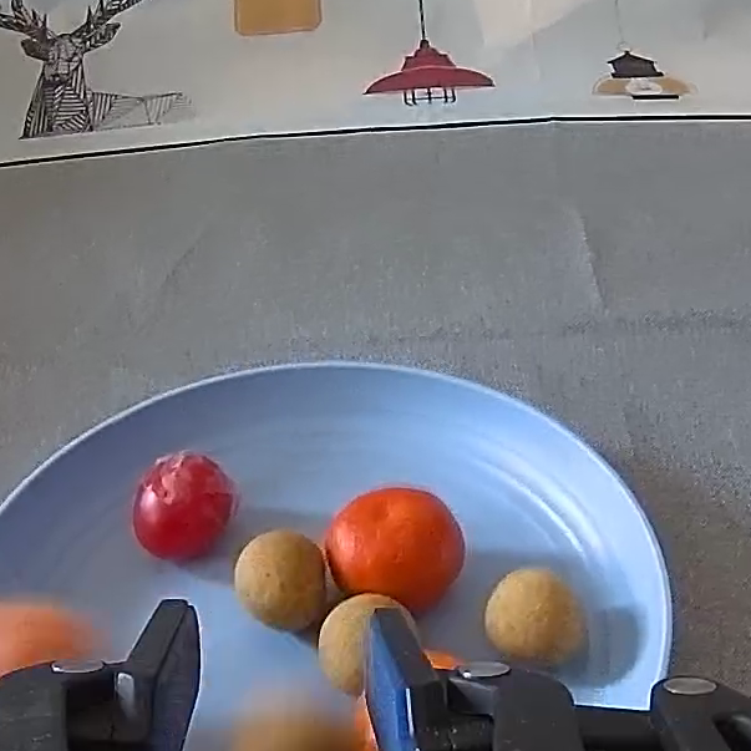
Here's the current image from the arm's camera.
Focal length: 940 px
[INFO] the red fruit near (183, 503) aperture needed: 0.029 meters
[INFO] nearest to cam (the blue plate|the small tan round fruit near (529, 609)): The small tan round fruit
[INFO] the red fruit near (183, 503) camera distance: 0.280 meters
